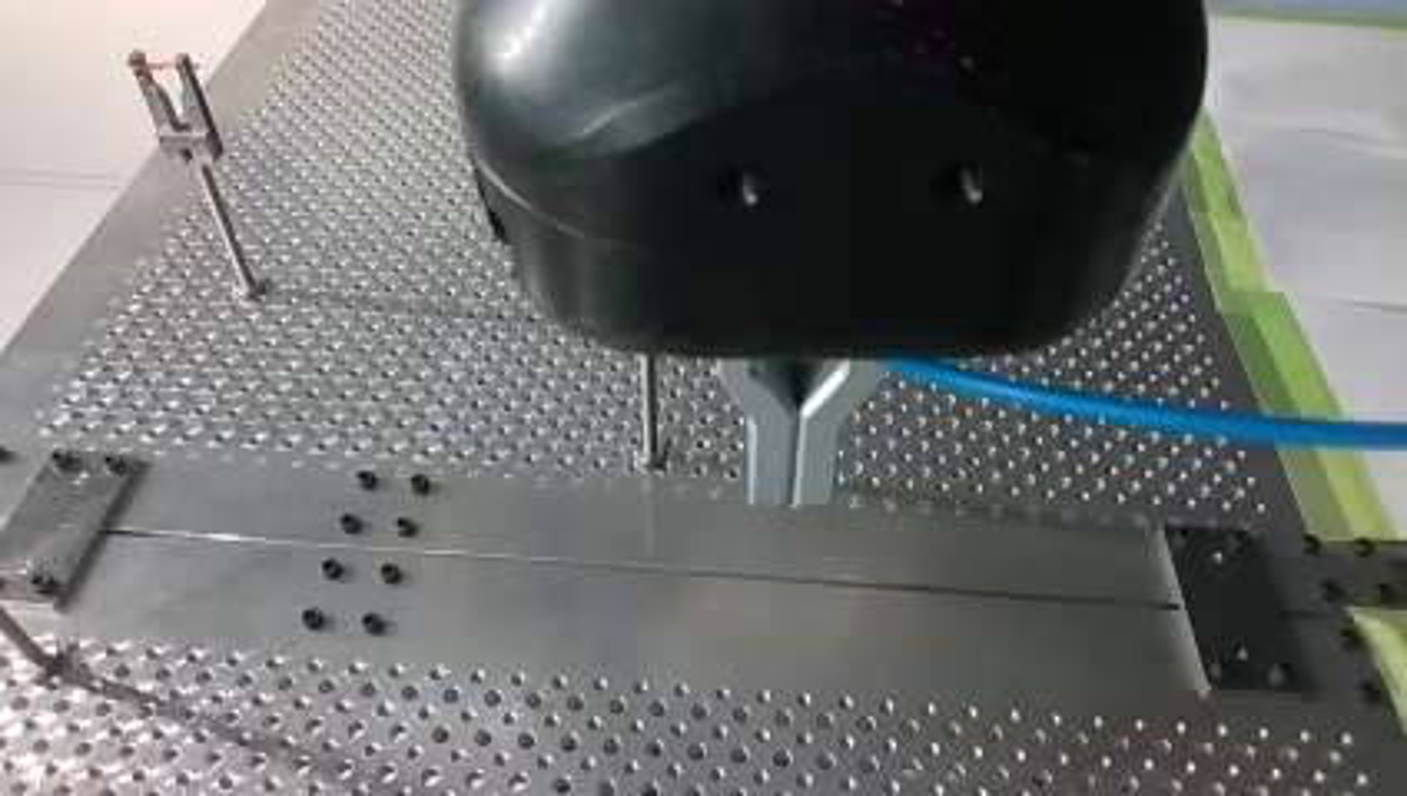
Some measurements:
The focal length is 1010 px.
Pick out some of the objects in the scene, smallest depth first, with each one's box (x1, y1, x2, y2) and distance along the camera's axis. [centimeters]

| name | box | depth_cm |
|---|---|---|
| thin metal post | [0, 607, 53, 670] | 46.3 |
| gray metal bracket | [0, 451, 143, 607] | 53.6 |
| thin metal post | [637, 355, 664, 468] | 58.9 |
| thin metal post | [196, 163, 262, 298] | 67.3 |

